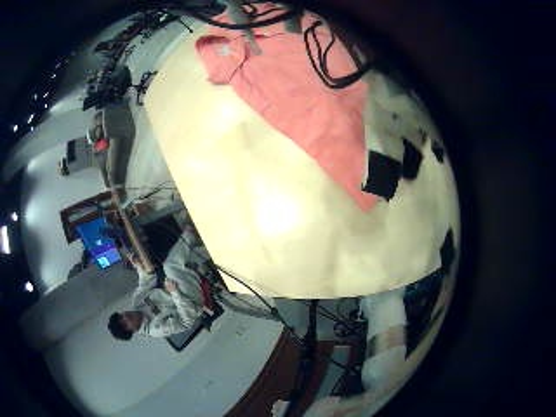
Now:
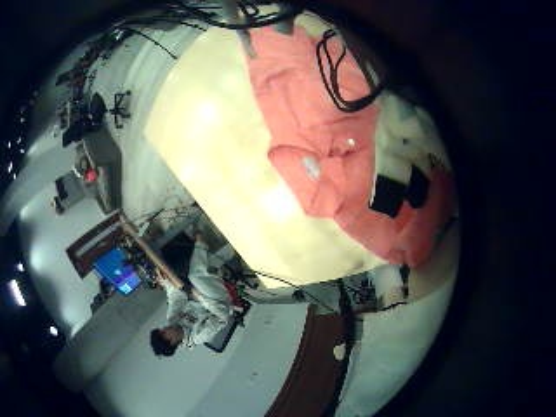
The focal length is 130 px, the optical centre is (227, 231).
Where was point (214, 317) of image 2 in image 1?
[179, 313]
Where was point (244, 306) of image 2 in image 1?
[214, 310]
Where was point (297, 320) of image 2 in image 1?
[269, 338]
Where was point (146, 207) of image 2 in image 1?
[146, 187]
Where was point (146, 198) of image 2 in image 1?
[148, 179]
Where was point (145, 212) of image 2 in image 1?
[142, 191]
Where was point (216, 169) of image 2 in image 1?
[189, 131]
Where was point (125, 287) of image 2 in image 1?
[103, 260]
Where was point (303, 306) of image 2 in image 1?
[278, 326]
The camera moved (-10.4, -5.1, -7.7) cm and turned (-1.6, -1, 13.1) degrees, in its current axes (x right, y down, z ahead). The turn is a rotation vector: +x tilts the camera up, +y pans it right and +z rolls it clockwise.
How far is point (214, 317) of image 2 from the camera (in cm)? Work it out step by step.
Match in image 1: (179, 313)
Lens distortion: too large to triangulate
Depth by eye: about 100.0 cm
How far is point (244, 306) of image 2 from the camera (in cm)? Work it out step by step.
Match in image 1: (214, 310)
Lens distortion: too large to triangulate
Depth by eye: about 134.9 cm
